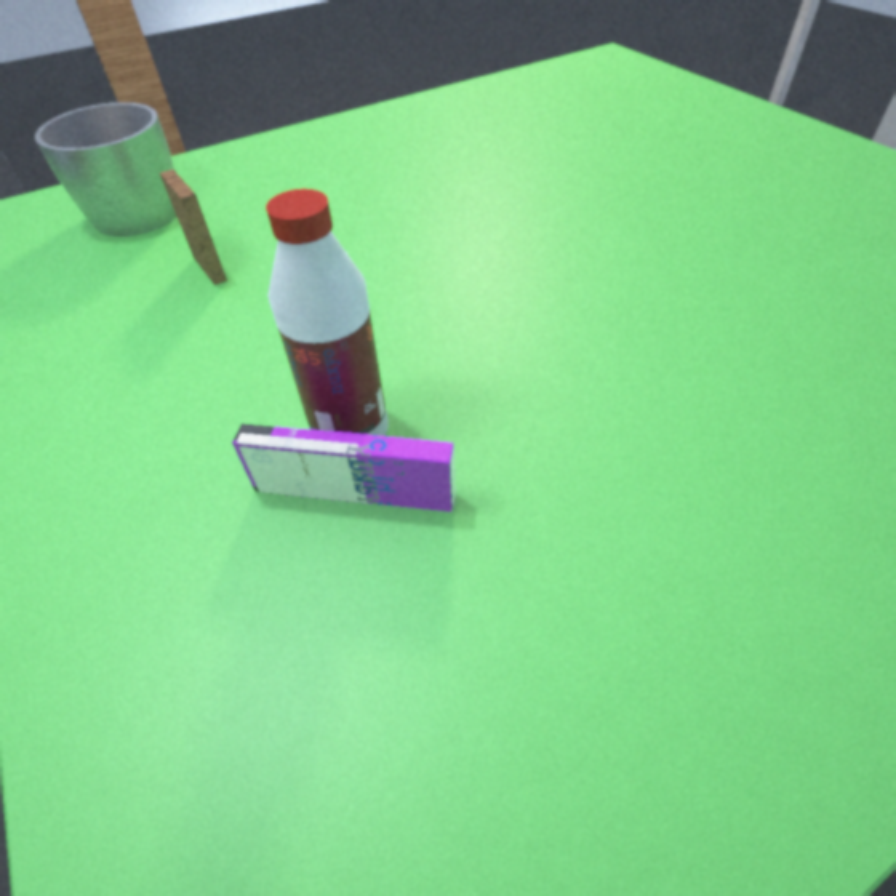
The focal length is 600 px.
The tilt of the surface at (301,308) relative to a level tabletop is 67 deg.
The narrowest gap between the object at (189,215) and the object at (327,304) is 8 inches.
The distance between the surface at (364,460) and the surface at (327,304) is 3 inches.
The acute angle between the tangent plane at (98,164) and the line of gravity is 1 deg.
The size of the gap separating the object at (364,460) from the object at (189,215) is 9 inches.
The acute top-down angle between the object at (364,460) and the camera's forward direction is 79 deg.
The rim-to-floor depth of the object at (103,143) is 3 inches.
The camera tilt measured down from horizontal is 49 deg.
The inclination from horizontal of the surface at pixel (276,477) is 90 deg.
